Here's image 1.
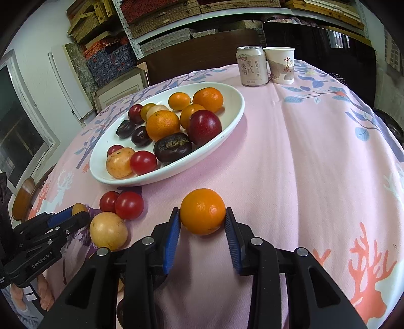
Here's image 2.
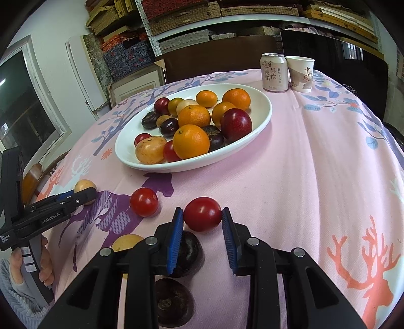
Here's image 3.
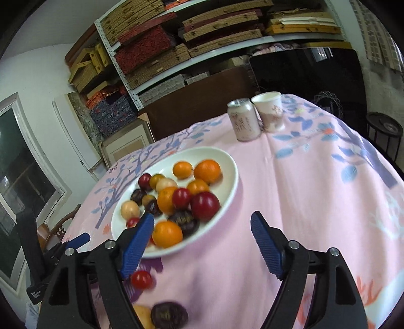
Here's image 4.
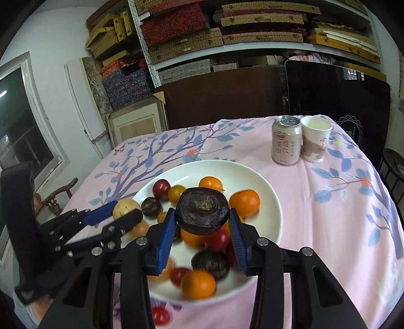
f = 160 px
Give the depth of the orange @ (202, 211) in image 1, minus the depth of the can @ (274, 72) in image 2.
-15.7 centimeters
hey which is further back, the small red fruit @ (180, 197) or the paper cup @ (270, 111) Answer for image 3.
the paper cup
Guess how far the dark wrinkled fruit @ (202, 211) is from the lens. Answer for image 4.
11.4 centimeters
